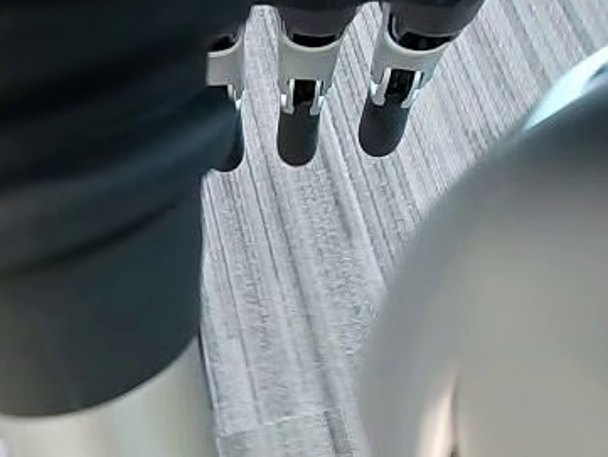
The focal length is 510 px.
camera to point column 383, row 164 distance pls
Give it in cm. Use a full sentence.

In camera coordinates, point column 383, row 164 has a depth of 59.6 cm.

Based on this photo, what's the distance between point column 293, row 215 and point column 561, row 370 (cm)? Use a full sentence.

In the real scene, point column 293, row 215 and point column 561, row 370 are separated by 54.2 cm, point to point.

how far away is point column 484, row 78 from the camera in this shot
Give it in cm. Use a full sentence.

Seen from the camera, point column 484, row 78 lies at a depth of 58.1 cm.

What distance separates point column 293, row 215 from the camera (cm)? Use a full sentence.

Seen from the camera, point column 293, row 215 lies at a depth of 61.2 cm.

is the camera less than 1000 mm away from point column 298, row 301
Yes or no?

yes

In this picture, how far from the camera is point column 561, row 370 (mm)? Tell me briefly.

Point column 561, row 370 is at a depth of 73 mm.

